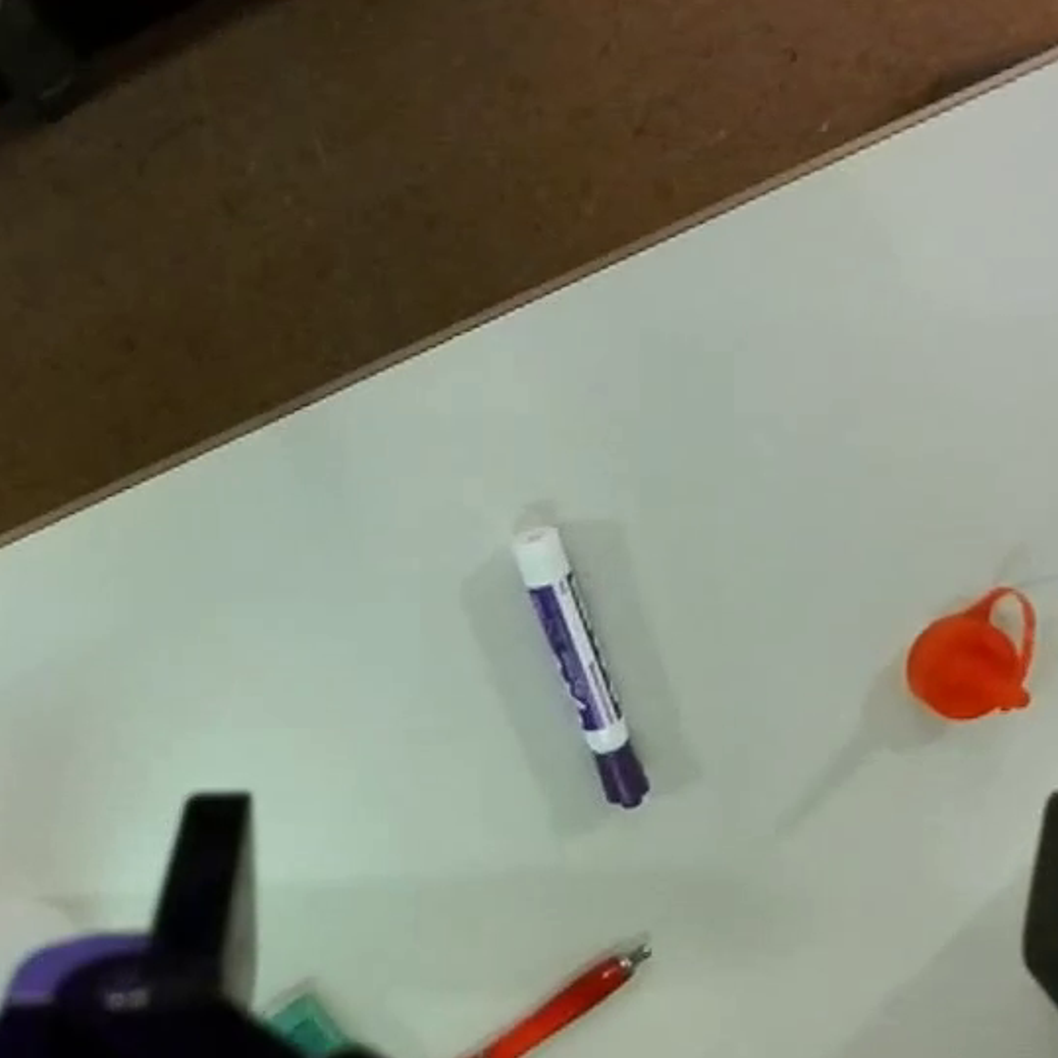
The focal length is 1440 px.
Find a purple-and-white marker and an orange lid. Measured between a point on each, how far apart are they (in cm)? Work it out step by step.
Purple-and-white marker: at (544, 566), depth ≈ 54.8 cm
Orange lid: at (962, 658), depth ≈ 57.1 cm
Gap across the image ≈ 17.2 cm
Depth gap = 57.1 − 54.8 = 2.3 cm
Distance = √(gap across the image² + depth gap²) = √(17.2² + 2.3²) = 17.4 cm
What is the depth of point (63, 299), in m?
1.217
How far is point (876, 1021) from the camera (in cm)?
64.4
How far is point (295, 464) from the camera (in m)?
0.545
